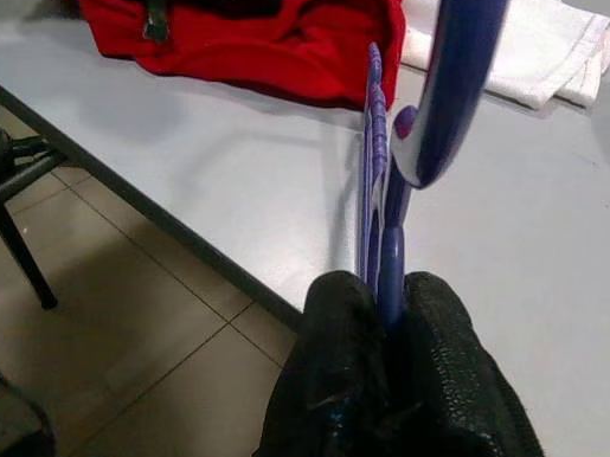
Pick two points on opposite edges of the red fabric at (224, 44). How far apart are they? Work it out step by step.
Actual span ≈ 16.4 cm
Opposite edges: (97, 44), (400, 44)
Span in the image = 400 - 97 = 303 px
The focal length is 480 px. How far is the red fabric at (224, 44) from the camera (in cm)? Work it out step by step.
Depth = focal length × actual span / span in the image = 480 × 16.4 / 303 = 26.0 cm
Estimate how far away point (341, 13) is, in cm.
27.7
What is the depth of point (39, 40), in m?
0.266
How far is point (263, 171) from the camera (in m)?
0.223
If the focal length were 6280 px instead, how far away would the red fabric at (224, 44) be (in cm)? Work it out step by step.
Depth = focal length × actual span / span in the image = 6280 × 16.4 / 303 = 339.9 cm
